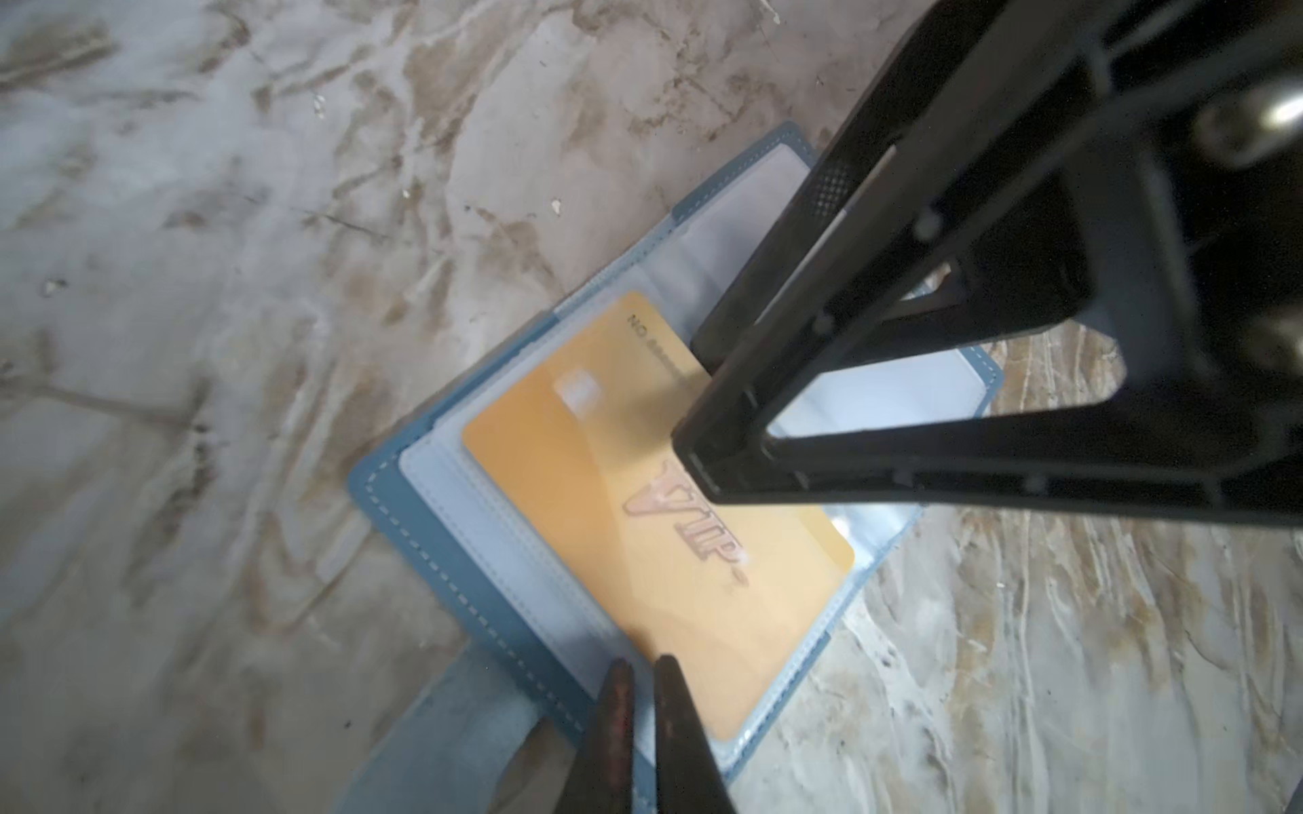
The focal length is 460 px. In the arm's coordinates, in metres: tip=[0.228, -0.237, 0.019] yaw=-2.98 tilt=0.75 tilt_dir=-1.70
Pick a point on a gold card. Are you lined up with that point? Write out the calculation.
Gold card: at (716, 583)
Spot straight below the gripper: (625, 679)
Offset right in the picture ~ 0.018 m
Offset up in the picture ~ 0.019 m
Picture right, in the arm's axes = (cos(yaw), sin(yaw)) = (cos(-2.98), sin(-2.98)) = (-0.987, -0.161)
Picture up, in the arm's axes = (-sin(yaw), cos(yaw)) = (0.161, -0.987)
Move = offset right * picture right + offset up * picture up = 0.018 * (-0.987, -0.161) + 0.019 * (0.161, -0.987) = (-0.015, -0.022) m
Goal = tip + move = (0.228, -0.237) + (-0.015, -0.022) = (0.213, -0.259) m
Length of the move = sqrt((-0.015)**2 + (-0.022)**2) = 0.027 m
Lined up (within 0.02 m)? 0.027 >= 0.02, so no
